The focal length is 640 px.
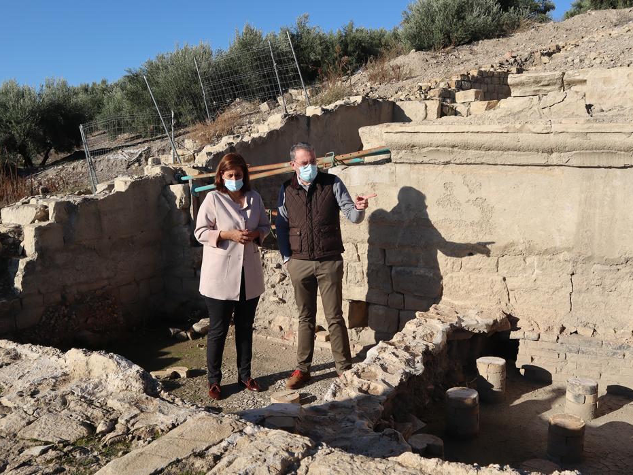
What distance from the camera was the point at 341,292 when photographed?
5154 millimetres

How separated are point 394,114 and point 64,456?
8406 millimetres

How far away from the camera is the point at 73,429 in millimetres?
2905

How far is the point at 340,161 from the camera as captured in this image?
21.0ft

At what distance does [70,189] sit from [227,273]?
682cm

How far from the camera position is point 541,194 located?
4.65 m

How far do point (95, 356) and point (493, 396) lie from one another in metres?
2.73

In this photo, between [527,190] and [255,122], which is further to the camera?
[255,122]

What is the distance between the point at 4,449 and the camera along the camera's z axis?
2773 mm

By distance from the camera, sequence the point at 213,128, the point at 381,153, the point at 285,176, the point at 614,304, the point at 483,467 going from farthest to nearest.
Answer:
1. the point at 213,128
2. the point at 285,176
3. the point at 381,153
4. the point at 614,304
5. the point at 483,467

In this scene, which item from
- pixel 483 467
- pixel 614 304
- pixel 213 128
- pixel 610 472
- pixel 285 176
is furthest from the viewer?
pixel 213 128

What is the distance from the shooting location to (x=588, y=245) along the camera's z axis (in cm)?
455

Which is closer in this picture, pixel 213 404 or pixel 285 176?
pixel 213 404

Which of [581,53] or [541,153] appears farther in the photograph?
[581,53]

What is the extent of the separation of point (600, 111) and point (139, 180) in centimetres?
461

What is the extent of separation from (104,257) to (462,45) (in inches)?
562

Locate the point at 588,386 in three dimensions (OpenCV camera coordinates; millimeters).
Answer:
(1766, 969, 4103)

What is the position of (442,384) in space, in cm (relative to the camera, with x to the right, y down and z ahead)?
(92, 107, 462)

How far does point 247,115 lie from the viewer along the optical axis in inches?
455

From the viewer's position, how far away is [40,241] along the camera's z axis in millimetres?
6147

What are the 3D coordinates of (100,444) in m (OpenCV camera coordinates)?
(-0.94, 0.90, 2.78)

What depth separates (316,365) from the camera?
18.6ft

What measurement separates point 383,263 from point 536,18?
18615mm
